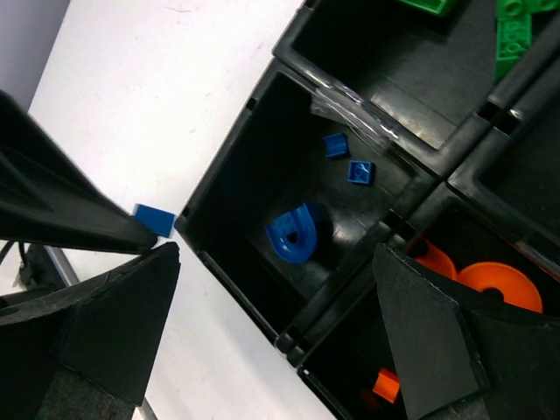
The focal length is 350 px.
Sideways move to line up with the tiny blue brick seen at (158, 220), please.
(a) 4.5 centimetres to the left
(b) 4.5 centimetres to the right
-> (a)
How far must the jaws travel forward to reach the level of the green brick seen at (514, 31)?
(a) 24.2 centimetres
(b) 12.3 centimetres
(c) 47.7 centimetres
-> (b)
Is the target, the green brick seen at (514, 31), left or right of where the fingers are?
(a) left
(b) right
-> (b)
